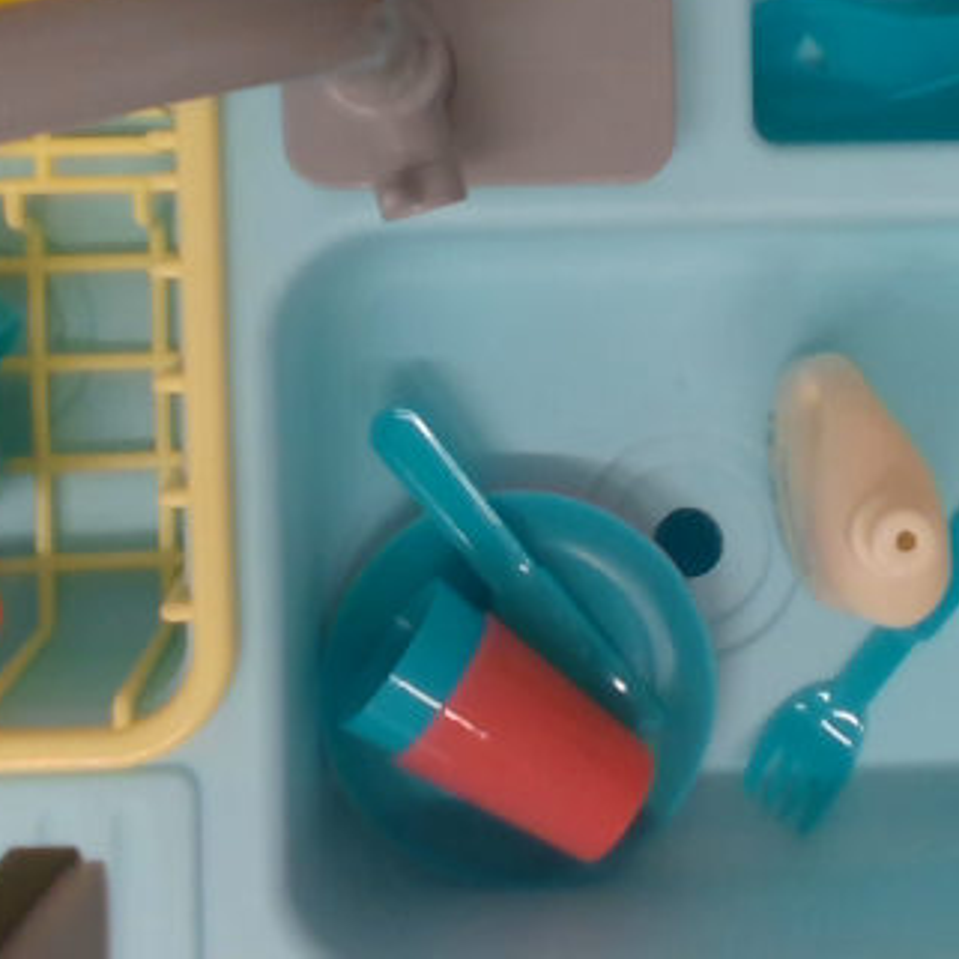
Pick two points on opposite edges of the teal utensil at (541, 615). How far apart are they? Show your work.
Physical size ≈ 10.2 cm
Opposite edges: (376, 419), (641, 734)
Size in the image = √((641 − 376)² + (734 − 419)²) = 412 px
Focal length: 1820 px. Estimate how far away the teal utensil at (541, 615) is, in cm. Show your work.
Distance = focal length × physical size / size in the image = 1820 × 10.2 / 412 = 45.1 cm
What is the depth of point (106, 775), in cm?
39.9
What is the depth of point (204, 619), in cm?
39.4
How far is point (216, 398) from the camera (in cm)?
39.3
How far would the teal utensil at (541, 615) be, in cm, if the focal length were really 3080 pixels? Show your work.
Distance = focal length × physical size / size in the image = 3080 × 10.2 / 412 = 76.3 cm
